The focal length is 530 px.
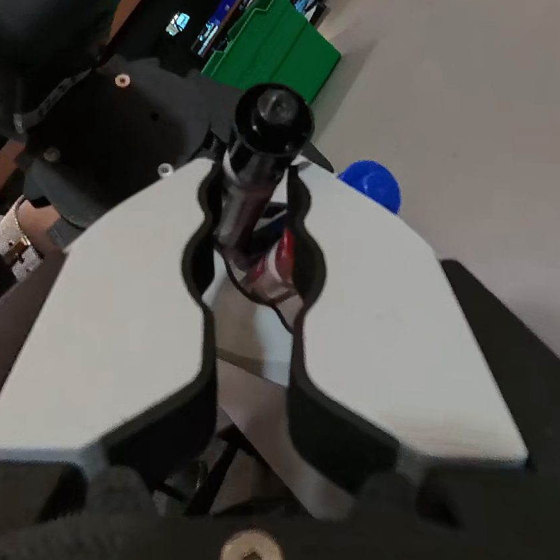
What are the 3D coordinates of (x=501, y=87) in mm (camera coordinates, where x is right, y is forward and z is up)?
(108, 254, 96)

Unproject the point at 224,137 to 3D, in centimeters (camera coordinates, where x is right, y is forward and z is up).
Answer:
(-2.3, 20.4, 5.8)

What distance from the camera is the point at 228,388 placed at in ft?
1.117

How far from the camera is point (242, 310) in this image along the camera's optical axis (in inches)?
7.69

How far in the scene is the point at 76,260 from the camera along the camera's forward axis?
0.092 metres

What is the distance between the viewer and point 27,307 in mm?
84

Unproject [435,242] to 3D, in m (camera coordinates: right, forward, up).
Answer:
(0.067, 0.238, 0.019)

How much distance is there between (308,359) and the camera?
8.0cm

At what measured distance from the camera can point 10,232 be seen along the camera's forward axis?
26.4 centimetres

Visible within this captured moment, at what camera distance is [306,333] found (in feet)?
0.271

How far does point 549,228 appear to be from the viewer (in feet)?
0.610

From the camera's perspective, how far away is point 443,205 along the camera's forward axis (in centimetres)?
24.6
